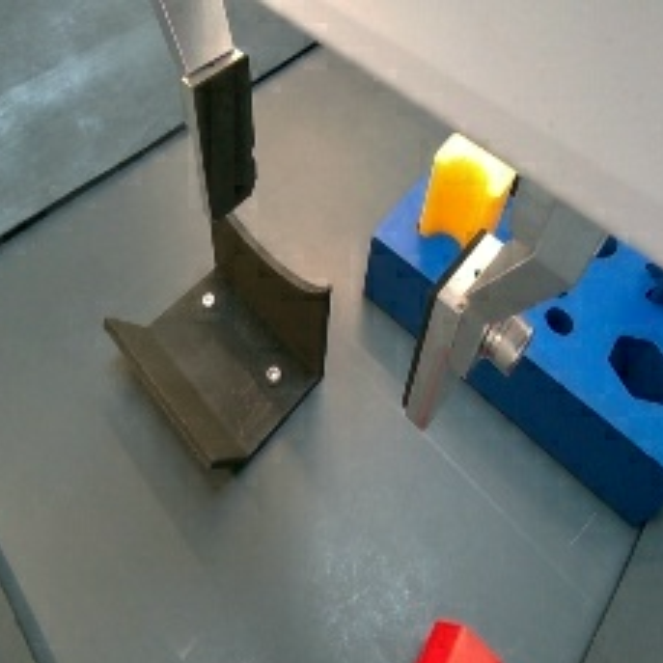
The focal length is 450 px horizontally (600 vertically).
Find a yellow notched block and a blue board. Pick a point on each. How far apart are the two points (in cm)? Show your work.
Yellow notched block: at (470, 189), depth ≈ 30.8 cm
Blue board: at (594, 386), depth ≈ 28.4 cm
Offset in the image plane ≈ 12.2 cm
Depth offset = 30.8 - 28.4 = 2.4 cm
Straight-line distance = √(offset in the image plane² + depth offset²) = √(12.2² + 2.4²) = 12.4 cm
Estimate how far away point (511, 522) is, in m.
0.29
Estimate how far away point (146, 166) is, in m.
0.45
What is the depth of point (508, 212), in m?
0.35
